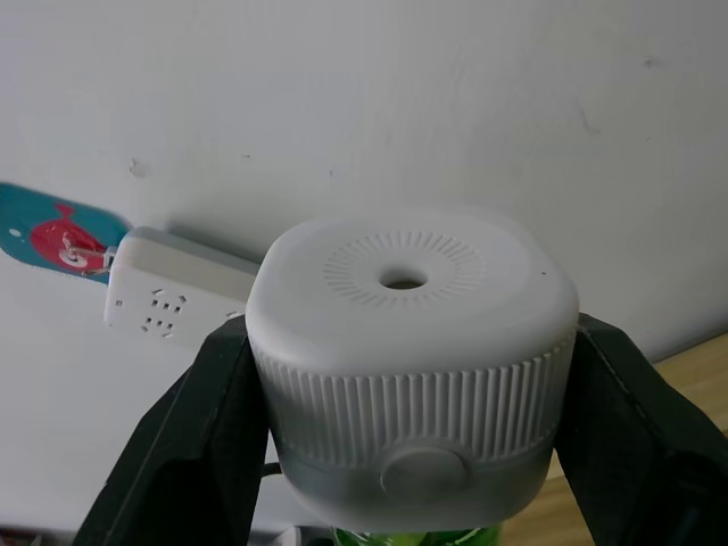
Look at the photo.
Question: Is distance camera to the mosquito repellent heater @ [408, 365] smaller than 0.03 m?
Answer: no

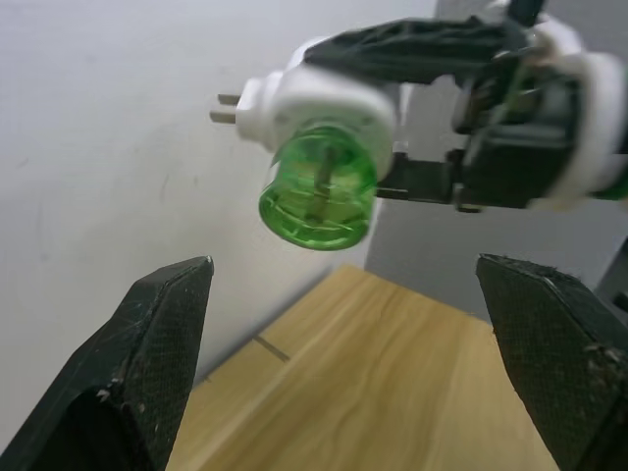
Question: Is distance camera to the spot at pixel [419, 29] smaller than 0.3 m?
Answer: yes

